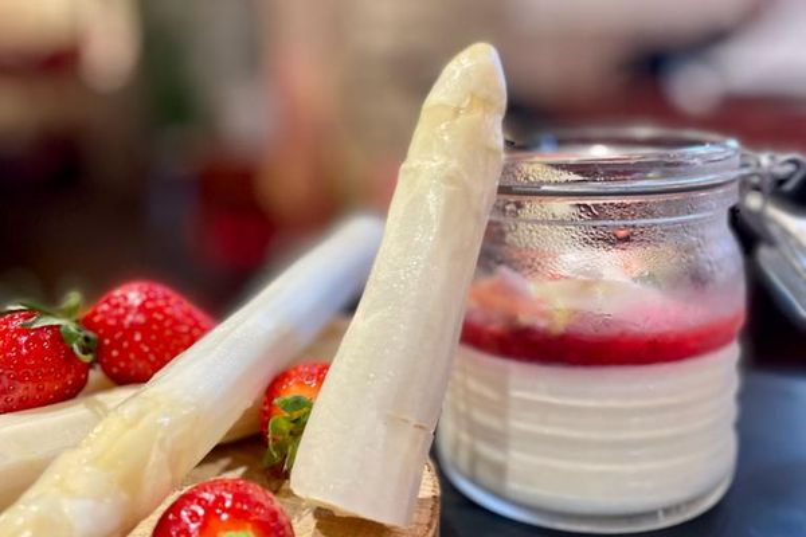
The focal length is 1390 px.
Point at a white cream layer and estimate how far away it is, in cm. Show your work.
Pixel: (593, 430)
Edge pixels: (439, 430), (735, 435)
Span in pixels = sqrt((735 - 439)^2 + (435 - 430)^2) = 296 px
Real span: about 8.3 cm
Depth = focal length * real span / span in pixels = 1390 * 8.3 / 296 = 39.0 cm
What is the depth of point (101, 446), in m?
0.338
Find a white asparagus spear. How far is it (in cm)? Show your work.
Pixel: (409, 306)
Edge pixels: (348, 512), (485, 44)
Span in pixels = sqrt((485 - 348)^2 + (512 - 44)^2) = 488 px
Real span: about 12.4 cm
Depth = focal length * real span / span in pixels = 1390 * 12.4 / 488 = 35.3 cm
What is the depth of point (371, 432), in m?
0.346
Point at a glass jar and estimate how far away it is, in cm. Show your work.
Pixel: (603, 334)
Edge pixels: (567, 528), (640, 129)
Span in pixels = sqrt((640 - 567)^2 + (528 - 129)^2) = 406 px
Real span: about 11.4 cm
Depth = focal length * real span / span in pixels = 1390 * 11.4 / 406 = 39.0 cm
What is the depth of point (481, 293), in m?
0.410
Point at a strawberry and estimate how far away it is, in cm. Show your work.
Pixel: (143, 329)
Edge pixels: (98, 344), (203, 312)
Span in pixels = sqrt((203 - 98)^2 + (344 - 312)^2) = 110 px
Real span: about 3.2 cm
Depth = focal length * real span / span in pixels = 1390 * 3.2 / 110 = 40.4 cm
